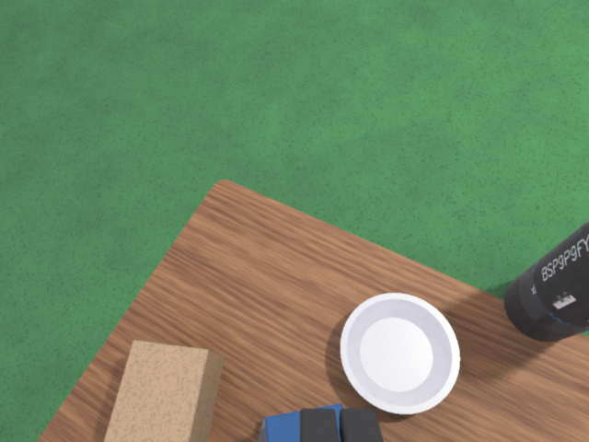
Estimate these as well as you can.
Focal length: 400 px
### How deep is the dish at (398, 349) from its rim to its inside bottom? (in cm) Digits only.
1.9

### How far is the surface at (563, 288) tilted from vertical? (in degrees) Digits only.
0

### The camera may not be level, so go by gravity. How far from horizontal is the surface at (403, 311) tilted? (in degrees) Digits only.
57

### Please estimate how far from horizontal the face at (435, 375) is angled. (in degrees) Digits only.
56

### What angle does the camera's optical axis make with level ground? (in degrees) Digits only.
64

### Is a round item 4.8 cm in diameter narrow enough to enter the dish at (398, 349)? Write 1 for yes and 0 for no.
1

